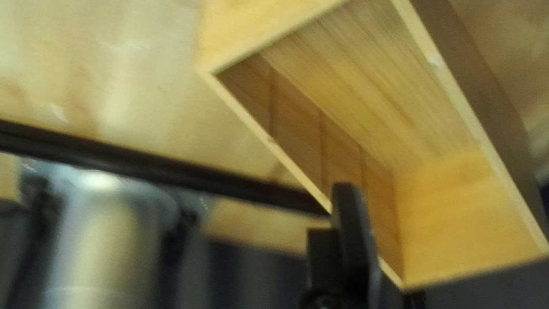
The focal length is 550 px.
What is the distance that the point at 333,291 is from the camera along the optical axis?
0.106m

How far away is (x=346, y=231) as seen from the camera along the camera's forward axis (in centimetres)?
11.9

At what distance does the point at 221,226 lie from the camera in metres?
0.629

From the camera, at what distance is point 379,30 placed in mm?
355

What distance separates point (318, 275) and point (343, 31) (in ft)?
0.876

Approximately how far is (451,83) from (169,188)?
0.332m

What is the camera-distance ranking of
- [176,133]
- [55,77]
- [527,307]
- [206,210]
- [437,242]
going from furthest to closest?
[527,307], [206,210], [176,133], [437,242], [55,77]

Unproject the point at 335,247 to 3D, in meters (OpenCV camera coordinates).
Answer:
(0.014, 0.022, 0.125)

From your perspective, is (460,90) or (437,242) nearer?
(460,90)

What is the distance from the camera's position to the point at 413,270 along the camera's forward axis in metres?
0.453

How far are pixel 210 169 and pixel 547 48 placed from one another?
301 mm

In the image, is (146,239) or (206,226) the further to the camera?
(206,226)

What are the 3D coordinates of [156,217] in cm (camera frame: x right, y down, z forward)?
(-11.3, 6.1, 53.2)

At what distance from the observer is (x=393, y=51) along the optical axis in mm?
371

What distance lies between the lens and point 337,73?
39.2 centimetres

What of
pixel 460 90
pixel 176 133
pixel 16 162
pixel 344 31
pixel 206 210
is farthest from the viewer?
pixel 206 210

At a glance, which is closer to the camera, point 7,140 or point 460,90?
point 460,90

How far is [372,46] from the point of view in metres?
0.368

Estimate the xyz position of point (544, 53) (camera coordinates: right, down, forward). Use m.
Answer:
(0.189, -0.070, 0.382)

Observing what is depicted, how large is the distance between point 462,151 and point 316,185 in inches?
6.21

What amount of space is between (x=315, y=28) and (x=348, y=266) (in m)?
0.269

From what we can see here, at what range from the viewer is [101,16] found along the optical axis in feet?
1.203

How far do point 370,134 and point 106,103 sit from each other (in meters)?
0.215
